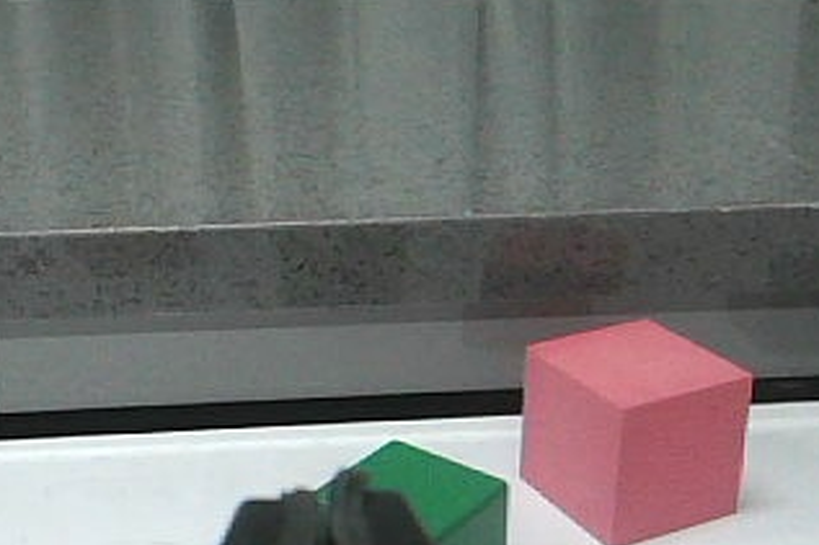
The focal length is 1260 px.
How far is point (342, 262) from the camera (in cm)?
53.2
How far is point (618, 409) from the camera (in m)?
0.45
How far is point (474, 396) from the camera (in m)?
0.57
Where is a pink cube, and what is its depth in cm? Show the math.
Pixel: (636, 411)
Edge pixels: (523, 428), (742, 439)
Apparent span = √((742 - 523)² + (439 - 428)²) = 219 px
Physical span ≈ 8.2 cm
Distance = focal length × physical span / apparent span = 1260 × 8.2 / 219 = 47.2 cm
